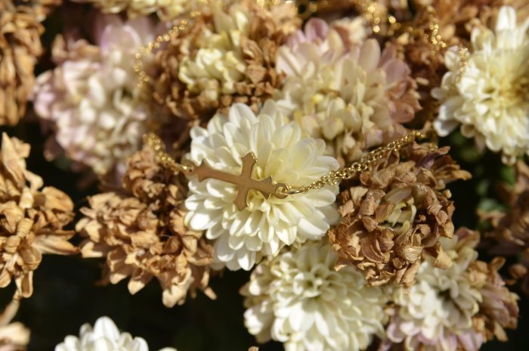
How wide is the dried brown flower at [147, 232], for grasping purposes? (in centimeters) Tell me briefly. Around 4.0 centimeters across.
Compute the real length of the gold cross pendant at [240, 180]. (in centimeters) Tell me briefly. Best guess, 2.6 centimeters.
Determine whether the white chrysanthemum flower at [260, 211] is narrower than 10 centimeters. Return a boolean. true
will need to grip the gold cross pendant at [240, 180], how wide is it
(in centimeters) Tell me briefly. About 1.4 centimeters across.
Along the viewing direction, how far away is the white chrysanthemum flower at [260, 211]? (in centimeters) Answer in a sentence. That's 22.9 centimeters.
Could you work out the distance between the white chrysanthemum flower at [260, 211] and the dried brown flower at [147, 232]? (in centimeters) Tell me briefly. approx 3.1 centimeters
